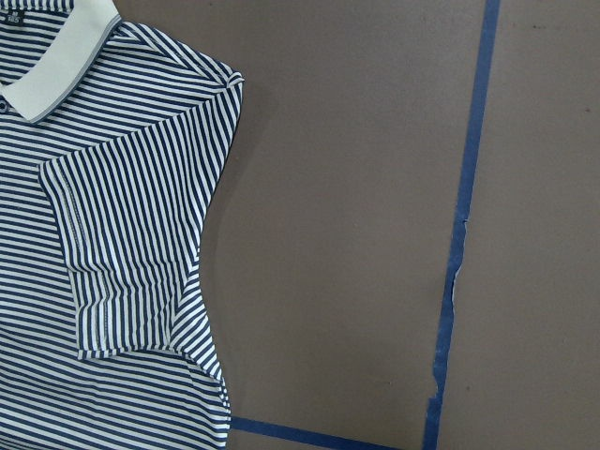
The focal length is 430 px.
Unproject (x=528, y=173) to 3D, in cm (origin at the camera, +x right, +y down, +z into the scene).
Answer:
(16.5, -3.6, 31.4)

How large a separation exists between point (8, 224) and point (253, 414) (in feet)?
0.828

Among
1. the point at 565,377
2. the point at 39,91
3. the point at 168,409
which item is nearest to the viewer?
the point at 565,377

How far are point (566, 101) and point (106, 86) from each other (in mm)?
355

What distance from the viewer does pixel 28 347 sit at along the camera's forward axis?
348 mm

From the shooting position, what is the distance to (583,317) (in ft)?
1.003

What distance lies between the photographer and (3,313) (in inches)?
13.82

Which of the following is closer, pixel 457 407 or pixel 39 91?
pixel 457 407

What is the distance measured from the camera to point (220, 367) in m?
0.336

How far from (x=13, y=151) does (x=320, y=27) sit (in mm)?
271

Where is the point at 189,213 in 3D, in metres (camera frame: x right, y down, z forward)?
(-0.086, -0.008, 0.335)

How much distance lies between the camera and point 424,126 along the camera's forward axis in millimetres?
325

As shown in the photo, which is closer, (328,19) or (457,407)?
(457,407)

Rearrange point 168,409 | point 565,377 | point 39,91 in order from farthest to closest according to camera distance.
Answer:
1. point 39,91
2. point 168,409
3. point 565,377

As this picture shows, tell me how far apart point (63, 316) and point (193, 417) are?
0.132 m

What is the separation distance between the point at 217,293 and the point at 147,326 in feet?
0.195

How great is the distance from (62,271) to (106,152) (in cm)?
10.3

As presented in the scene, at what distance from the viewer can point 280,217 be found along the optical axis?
33.6 cm

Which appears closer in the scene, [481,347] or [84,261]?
[481,347]

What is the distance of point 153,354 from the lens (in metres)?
0.336

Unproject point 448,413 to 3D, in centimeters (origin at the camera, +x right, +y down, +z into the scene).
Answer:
(10.7, 13.8, 31.4)

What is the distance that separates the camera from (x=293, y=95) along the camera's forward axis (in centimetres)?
33.8

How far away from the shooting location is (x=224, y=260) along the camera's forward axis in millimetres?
340
